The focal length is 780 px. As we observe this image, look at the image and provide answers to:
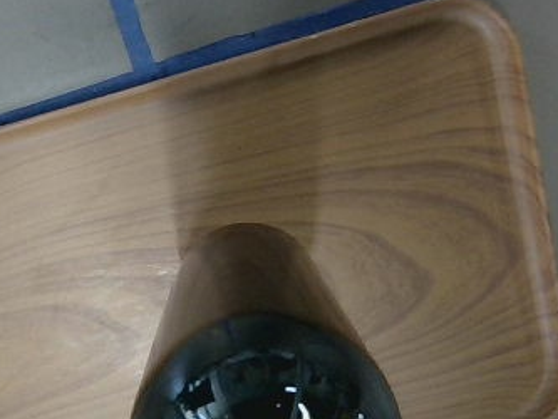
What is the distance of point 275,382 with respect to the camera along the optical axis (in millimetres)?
184

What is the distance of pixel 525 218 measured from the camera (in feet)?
1.268

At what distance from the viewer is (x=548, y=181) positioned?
384mm

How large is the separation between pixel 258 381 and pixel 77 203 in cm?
20.4

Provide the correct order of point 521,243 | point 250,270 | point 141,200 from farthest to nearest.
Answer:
point 521,243 > point 141,200 > point 250,270

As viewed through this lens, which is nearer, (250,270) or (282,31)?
(250,270)

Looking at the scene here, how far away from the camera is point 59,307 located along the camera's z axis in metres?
0.374

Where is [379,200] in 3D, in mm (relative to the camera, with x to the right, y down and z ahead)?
(48, -4, 377)

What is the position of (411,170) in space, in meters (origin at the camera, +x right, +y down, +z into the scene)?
(0.062, -0.018, 0.375)

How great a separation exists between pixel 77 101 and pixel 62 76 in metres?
0.013

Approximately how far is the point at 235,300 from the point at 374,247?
170mm

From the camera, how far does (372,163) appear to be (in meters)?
0.372

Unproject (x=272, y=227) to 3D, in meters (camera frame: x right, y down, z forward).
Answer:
(-0.003, 0.009, 0.375)

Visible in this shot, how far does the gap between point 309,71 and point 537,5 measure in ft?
0.347

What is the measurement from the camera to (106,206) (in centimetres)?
36.4

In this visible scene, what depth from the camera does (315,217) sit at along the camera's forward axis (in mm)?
376

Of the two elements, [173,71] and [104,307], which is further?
[104,307]

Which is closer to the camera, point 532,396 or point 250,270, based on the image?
point 250,270

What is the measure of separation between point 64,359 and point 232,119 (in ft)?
0.481

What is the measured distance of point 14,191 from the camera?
1.174ft

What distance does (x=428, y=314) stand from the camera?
394mm

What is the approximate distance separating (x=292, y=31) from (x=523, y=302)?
0.583 feet

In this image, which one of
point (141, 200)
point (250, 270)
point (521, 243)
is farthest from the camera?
point (521, 243)
